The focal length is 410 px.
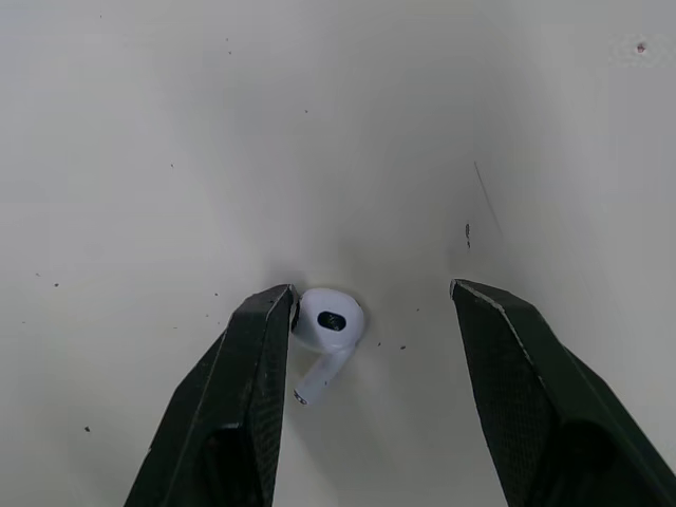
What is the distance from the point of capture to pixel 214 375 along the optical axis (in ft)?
0.219

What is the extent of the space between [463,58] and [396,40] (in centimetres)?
1.6

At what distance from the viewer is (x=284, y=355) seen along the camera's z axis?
0.091m

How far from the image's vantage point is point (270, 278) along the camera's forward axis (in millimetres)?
107

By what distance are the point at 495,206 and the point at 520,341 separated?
0.151 ft

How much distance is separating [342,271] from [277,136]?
0.123 feet

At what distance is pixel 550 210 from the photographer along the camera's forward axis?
106 millimetres

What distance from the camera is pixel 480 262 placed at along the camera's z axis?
0.109m

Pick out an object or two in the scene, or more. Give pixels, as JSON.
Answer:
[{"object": "table", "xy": [423, 128]}]

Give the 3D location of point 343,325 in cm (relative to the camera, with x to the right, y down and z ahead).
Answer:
(0.1, 1.8, 10.3)

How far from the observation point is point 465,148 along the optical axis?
101mm

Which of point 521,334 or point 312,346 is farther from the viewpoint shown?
point 312,346

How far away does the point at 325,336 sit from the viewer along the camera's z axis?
10.2 cm

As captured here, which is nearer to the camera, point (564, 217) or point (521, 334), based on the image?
point (521, 334)

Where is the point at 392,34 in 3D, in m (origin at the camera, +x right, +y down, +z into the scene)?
(0.012, -0.051, 0.095)

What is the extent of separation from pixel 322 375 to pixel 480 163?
0.067m

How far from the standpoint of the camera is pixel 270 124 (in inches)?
3.87
